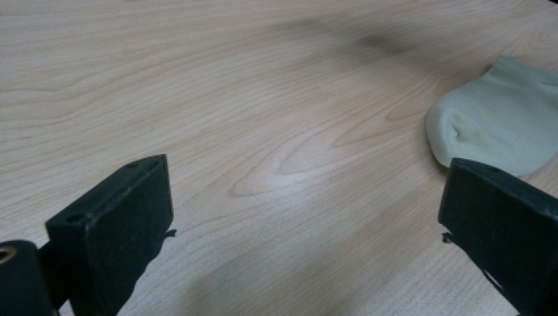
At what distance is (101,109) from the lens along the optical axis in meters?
0.165

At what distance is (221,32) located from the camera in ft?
0.780

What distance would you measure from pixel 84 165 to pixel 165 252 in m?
0.064

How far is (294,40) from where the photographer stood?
0.800 ft

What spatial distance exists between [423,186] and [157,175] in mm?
138

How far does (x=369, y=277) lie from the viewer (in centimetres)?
12.2

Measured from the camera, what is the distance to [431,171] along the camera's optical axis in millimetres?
165

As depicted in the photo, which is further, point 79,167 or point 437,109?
point 437,109

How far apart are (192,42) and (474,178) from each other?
0.211 m

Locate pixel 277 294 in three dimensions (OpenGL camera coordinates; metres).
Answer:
(-0.001, -0.054, -0.113)

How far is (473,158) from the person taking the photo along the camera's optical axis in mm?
172

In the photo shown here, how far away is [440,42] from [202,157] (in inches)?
10.23

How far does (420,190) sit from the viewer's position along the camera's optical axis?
156 mm

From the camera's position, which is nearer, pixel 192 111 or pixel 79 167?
pixel 79 167

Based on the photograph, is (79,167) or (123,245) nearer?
(123,245)

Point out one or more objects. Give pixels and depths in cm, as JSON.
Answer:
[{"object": "flat sock", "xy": [507, 117], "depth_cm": 20.6}]

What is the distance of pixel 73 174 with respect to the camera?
0.136m

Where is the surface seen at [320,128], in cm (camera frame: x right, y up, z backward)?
(2.5, 1.9, -17.7)
